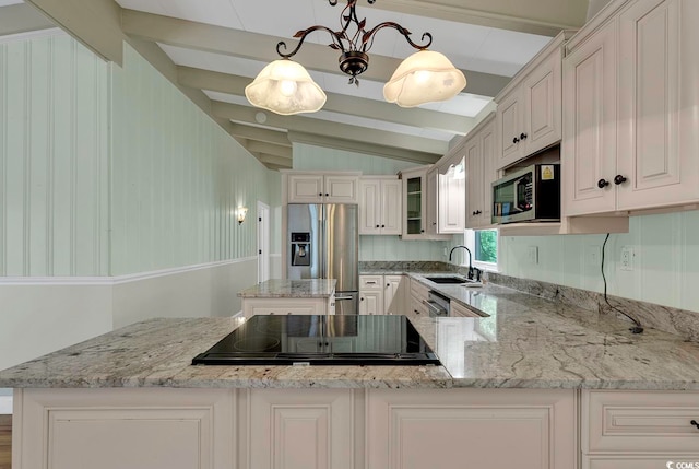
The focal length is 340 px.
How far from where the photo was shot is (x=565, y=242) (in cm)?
222

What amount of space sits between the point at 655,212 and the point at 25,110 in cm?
398

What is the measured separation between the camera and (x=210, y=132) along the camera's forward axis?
4.50 meters

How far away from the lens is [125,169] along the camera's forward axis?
2756 mm

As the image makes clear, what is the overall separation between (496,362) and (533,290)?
1.69 m

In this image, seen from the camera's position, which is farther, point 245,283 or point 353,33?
point 245,283

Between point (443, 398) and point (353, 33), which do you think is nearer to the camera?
point (443, 398)

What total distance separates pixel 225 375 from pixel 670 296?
6.03 feet

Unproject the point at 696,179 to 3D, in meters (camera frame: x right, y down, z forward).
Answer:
(1.08, -0.17, 1.07)

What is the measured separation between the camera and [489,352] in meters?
1.22

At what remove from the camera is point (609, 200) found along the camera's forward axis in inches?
55.5

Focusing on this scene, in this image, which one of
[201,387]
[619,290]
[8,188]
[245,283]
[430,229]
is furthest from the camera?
[245,283]

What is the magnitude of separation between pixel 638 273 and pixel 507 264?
137cm

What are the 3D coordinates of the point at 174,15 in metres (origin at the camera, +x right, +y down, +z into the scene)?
(-1.41, -1.75, 2.76)

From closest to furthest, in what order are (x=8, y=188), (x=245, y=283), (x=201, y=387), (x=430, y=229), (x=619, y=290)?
(x=201, y=387) < (x=619, y=290) < (x=8, y=188) < (x=430, y=229) < (x=245, y=283)

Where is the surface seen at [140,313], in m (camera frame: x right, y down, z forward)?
(-1.77, 0.66, 2.91)

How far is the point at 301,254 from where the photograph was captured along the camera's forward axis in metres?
4.56

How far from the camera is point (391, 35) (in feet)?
8.28

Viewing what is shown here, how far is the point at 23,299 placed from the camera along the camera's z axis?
2.58 m

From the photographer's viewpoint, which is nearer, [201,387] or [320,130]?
[201,387]

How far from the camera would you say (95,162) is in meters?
2.59

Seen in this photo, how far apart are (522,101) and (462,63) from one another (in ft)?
2.82

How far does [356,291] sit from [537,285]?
2.51 meters
